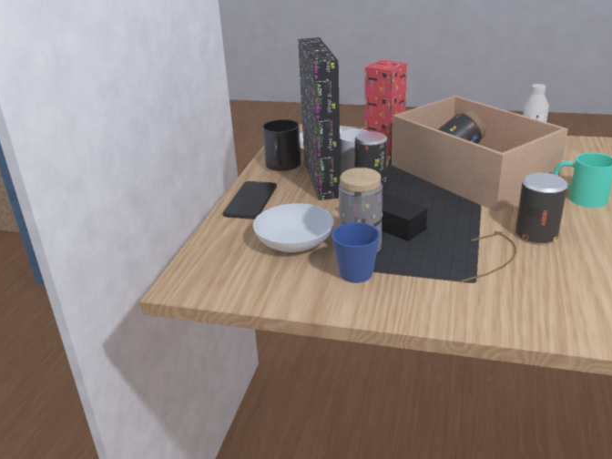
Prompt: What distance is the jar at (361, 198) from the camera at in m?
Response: 1.03

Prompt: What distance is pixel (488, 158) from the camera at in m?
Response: 1.19

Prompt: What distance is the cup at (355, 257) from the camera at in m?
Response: 0.99

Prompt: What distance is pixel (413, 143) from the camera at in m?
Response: 1.35

